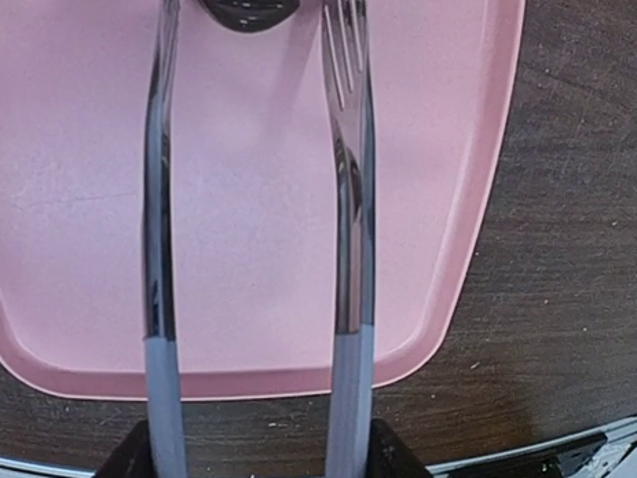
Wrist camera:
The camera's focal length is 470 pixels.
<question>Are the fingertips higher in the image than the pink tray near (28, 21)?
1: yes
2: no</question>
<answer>2: no</answer>
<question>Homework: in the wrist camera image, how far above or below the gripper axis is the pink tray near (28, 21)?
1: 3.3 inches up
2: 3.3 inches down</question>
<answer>1: 3.3 inches up</answer>
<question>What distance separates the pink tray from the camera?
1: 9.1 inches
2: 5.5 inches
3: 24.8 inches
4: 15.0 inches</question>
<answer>2: 5.5 inches</answer>
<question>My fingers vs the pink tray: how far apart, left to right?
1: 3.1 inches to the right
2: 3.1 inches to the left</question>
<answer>2: 3.1 inches to the left</answer>
